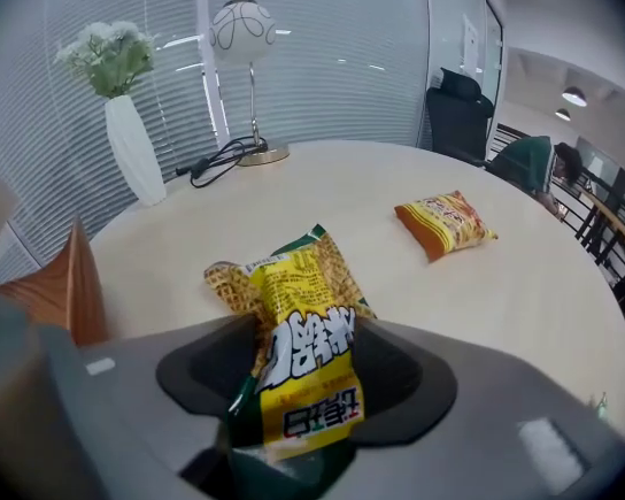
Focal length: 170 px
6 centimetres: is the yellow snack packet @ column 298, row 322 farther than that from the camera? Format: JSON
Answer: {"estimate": true}
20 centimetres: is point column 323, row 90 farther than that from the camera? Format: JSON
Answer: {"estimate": true}
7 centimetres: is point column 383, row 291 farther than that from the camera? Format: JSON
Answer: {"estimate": true}
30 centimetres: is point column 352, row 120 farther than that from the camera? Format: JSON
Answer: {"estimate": true}
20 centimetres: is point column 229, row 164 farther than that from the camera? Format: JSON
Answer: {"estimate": true}
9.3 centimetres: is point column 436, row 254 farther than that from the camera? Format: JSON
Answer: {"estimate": true}
